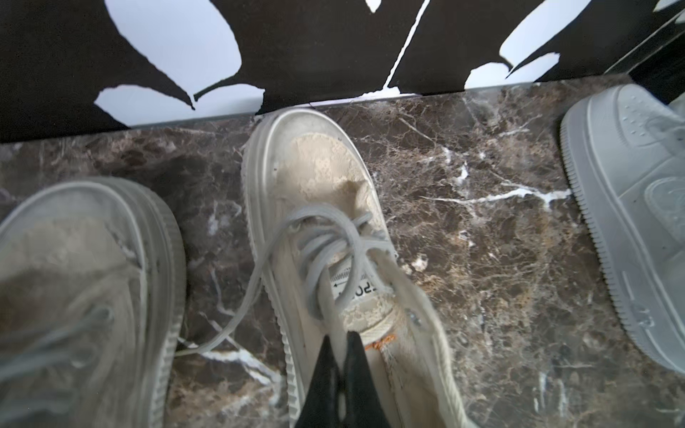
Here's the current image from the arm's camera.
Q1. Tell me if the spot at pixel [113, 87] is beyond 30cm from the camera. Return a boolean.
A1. False

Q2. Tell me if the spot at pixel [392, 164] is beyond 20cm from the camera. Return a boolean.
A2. True

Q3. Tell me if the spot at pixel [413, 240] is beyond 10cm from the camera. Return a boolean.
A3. True

